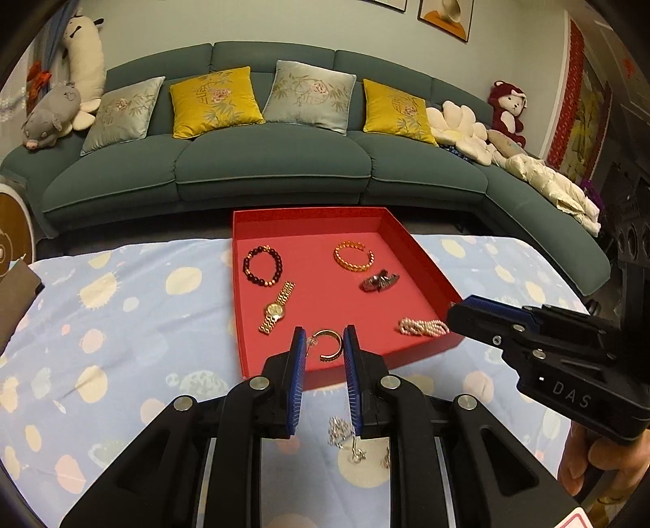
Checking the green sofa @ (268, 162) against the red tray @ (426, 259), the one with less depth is the red tray.
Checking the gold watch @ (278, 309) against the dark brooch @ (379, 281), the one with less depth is the gold watch.
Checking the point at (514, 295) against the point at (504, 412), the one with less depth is the point at (504, 412).
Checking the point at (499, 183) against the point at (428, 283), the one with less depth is the point at (428, 283).
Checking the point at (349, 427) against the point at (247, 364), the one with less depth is the point at (349, 427).
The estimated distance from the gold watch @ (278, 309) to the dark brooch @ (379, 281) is 5in.
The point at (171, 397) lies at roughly 7in from the camera.
